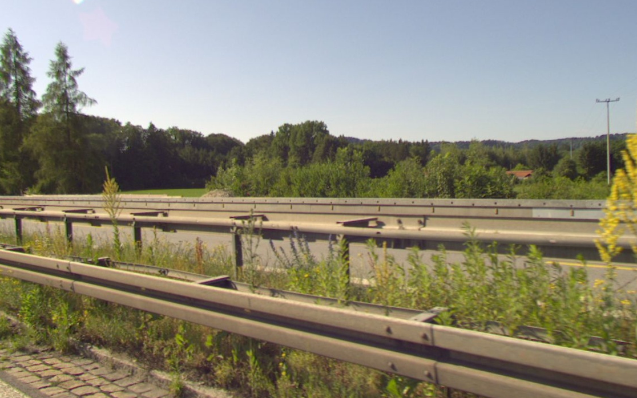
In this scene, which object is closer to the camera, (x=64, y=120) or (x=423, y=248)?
(x=423, y=248)

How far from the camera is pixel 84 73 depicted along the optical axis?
4657cm

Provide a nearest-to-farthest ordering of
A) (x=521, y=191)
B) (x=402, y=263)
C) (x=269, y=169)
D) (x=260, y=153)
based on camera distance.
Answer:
(x=402, y=263) → (x=521, y=191) → (x=269, y=169) → (x=260, y=153)

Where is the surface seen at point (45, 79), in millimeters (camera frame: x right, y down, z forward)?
(-22285, -9497, 45942)

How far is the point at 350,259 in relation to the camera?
322 inches

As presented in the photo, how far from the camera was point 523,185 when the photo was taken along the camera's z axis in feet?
57.1

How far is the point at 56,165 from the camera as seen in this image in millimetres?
44614

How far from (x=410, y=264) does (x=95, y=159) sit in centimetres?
4396

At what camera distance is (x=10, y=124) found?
57201 millimetres

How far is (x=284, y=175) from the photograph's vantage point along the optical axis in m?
25.8

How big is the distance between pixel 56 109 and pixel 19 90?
27.8 ft

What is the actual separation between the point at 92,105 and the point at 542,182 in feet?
131

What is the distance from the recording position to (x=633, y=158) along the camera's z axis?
2357mm

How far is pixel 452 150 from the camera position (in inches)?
796

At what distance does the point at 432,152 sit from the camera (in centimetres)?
2007

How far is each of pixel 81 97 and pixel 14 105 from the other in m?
8.22

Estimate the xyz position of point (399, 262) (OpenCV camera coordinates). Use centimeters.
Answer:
(111, 84, 786)

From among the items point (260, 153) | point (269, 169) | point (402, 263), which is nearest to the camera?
point (402, 263)

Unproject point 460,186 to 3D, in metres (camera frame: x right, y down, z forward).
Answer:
(4.76, -0.41, 19.11)

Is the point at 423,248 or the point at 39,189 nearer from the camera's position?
the point at 423,248

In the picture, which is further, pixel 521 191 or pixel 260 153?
pixel 260 153

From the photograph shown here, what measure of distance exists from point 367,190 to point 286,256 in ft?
45.0

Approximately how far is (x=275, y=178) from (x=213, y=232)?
72.8 feet
